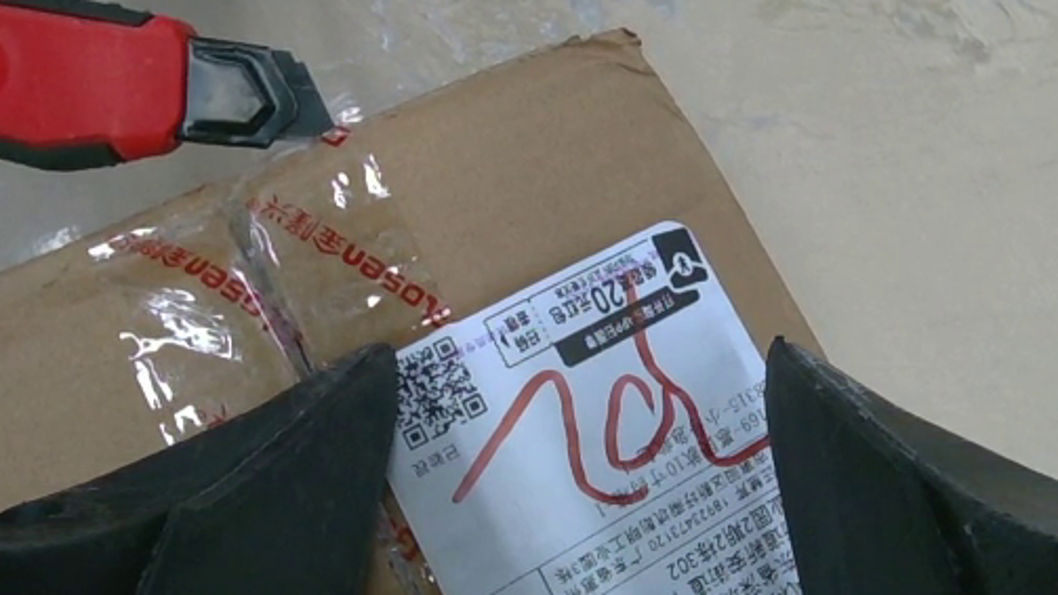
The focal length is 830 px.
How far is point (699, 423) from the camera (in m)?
0.168
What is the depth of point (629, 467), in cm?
16.3
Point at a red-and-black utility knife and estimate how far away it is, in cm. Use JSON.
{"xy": [28, 78], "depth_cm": 15.0}
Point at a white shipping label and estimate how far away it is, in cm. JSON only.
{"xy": [585, 484], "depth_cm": 15.9}
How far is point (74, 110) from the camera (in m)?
0.151
